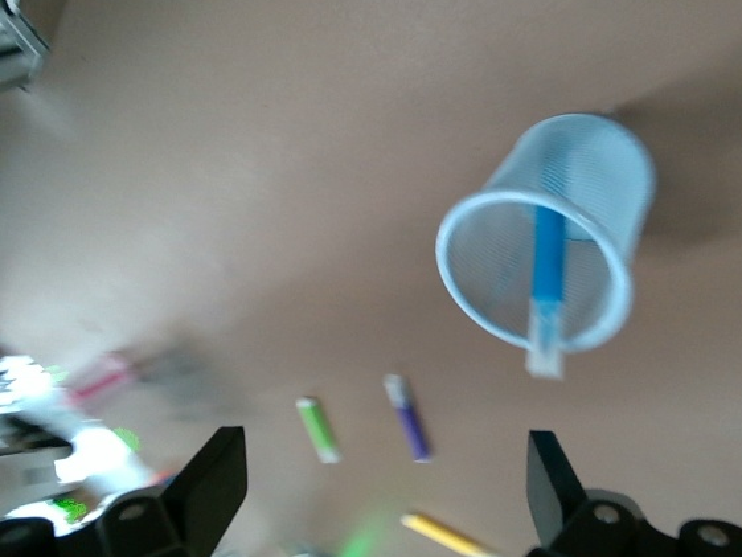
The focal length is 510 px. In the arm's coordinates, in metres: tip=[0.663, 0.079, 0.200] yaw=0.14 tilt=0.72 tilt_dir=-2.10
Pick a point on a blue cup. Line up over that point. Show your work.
Blue cup: at (594, 191)
Where the gripper would land: (536, 220)
Gap right in the image ~ 0.019 m
Gap up in the image ~ -0.001 m
Image right, in the arm's axes = (cos(yaw), sin(yaw)) = (cos(0.14), sin(0.14)) = (0.990, 0.140)
Image up, in the arm's axes = (-sin(yaw), cos(yaw)) = (-0.140, 0.990)
Move = gap right * image right + gap up * image up = 0.019 * (0.990, 0.140) + (-0.001) * (-0.140, 0.990) = (0.019, 0.002) m
Target = tip + move = (0.663, 0.079) + (0.019, 0.002) = (0.682, 0.081) m
Distance to move = sqrt(0.019**2 + 0.002**2) = 0.019 m
Lined up before moving (within 0.02 m)? 0.019 < 0.02, so yes
